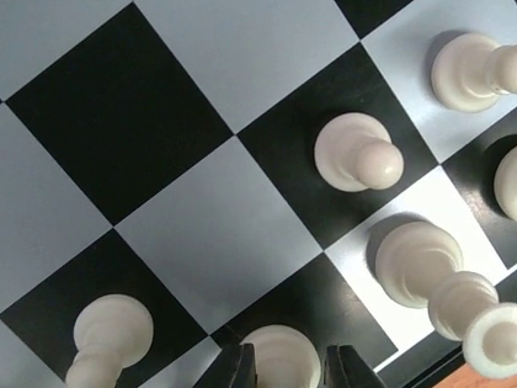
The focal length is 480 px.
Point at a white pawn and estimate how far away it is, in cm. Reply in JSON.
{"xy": [113, 328], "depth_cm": 9.5}
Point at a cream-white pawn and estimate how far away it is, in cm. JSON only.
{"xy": [474, 69], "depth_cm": 9.1}
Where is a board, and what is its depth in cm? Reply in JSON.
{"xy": [124, 74], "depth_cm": 9.3}
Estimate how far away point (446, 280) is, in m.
0.084
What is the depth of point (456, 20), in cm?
9.9
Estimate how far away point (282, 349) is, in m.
0.104
